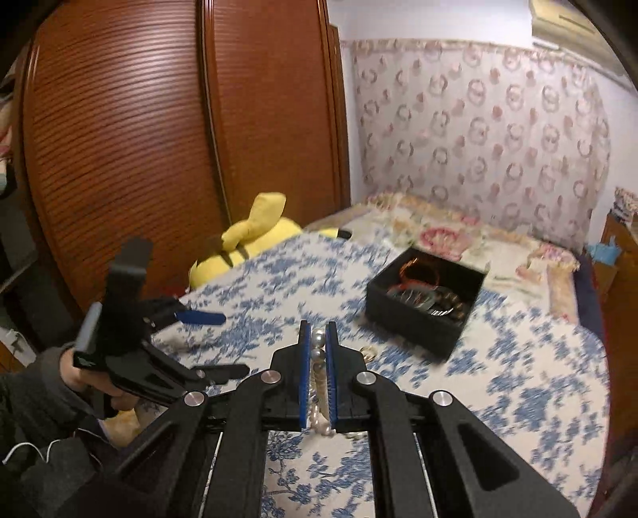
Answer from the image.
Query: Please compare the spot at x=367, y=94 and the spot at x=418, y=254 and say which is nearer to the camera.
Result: Between the spot at x=367, y=94 and the spot at x=418, y=254, the one more in the foreground is the spot at x=418, y=254.
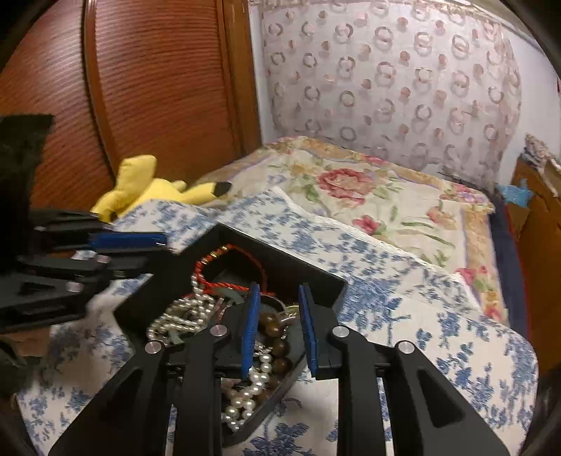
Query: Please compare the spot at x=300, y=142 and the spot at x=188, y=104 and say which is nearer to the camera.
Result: Between the spot at x=300, y=142 and the spot at x=188, y=104, the one more in the foreground is the spot at x=188, y=104.
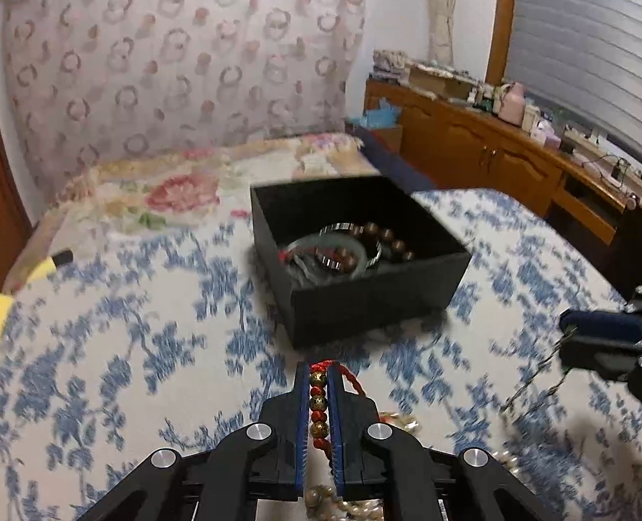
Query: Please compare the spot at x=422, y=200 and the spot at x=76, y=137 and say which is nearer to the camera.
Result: Between the spot at x=422, y=200 and the spot at x=76, y=137, the one more in the foreground is the spot at x=422, y=200.
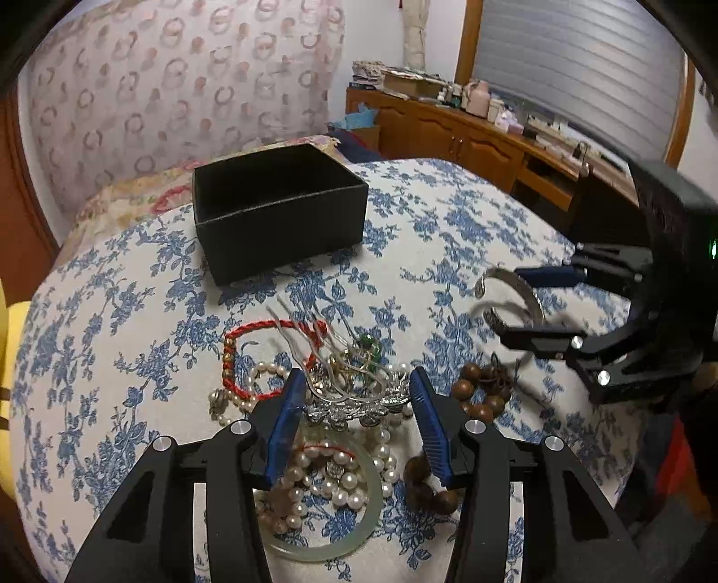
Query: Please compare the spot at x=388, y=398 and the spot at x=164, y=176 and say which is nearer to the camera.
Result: Between the spot at x=388, y=398 and the spot at x=164, y=176, the one more in the foreground is the spot at x=388, y=398.
